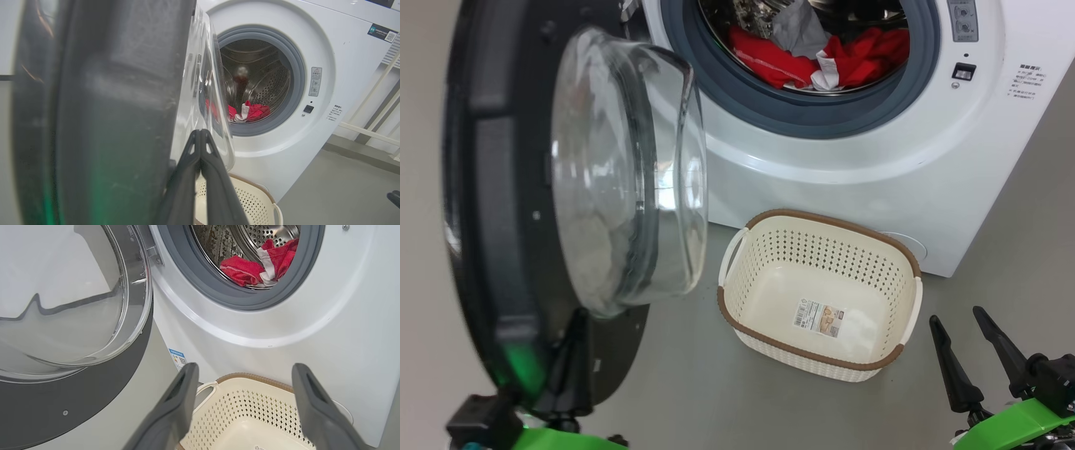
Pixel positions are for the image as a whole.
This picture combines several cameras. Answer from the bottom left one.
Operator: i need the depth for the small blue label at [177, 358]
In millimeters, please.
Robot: 734 mm
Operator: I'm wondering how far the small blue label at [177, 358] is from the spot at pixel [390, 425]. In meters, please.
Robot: 0.582 m
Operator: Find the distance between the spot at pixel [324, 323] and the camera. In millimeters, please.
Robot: 345 mm
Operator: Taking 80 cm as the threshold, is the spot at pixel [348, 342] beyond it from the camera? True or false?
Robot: False
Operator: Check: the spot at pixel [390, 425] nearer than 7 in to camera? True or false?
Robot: False
